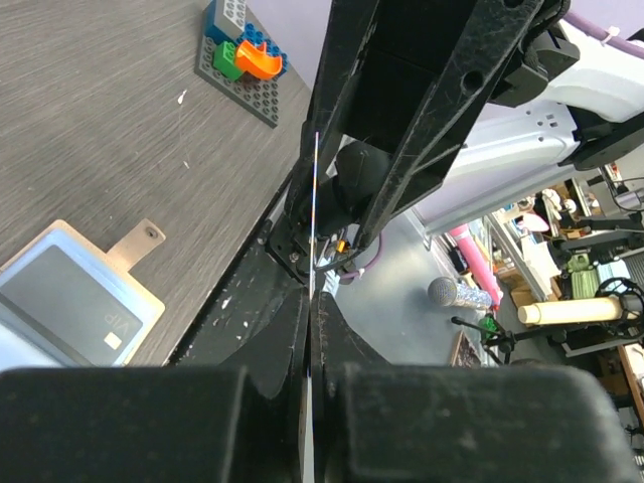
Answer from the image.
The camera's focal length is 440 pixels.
Could you tell me the width of the black card near (52, 294)?
(A) 2.0 inches
(B) 1.1 inches
(A) 2.0 inches
Sanity check: how long is the black card near (52, 294) really?
(A) 3.3 inches
(B) 0.8 inches
(C) 1.6 inches
(D) 6.6 inches
(A) 3.3 inches
Camera-to-black card near (52, 294) range?
(A) 11.2 inches
(B) 24.5 inches
(C) 53.5 inches
(A) 11.2 inches
